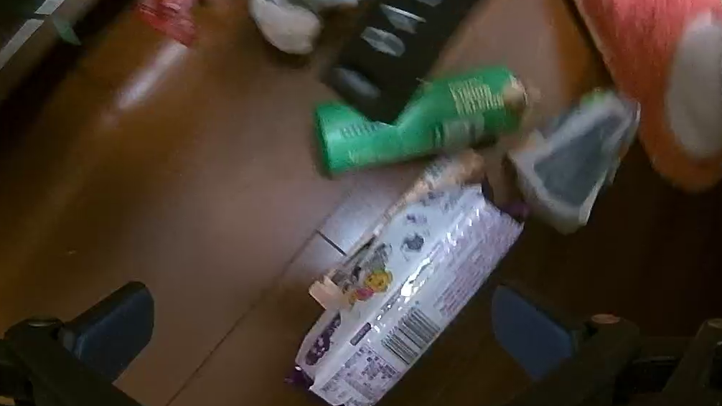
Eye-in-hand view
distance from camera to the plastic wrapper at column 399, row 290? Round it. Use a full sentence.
The distance between the lens and the plastic wrapper at column 399, row 290 is 30 centimetres.
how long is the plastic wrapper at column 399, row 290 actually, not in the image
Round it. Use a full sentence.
Tip to tip, the plastic wrapper at column 399, row 290 measures about 16 centimetres.
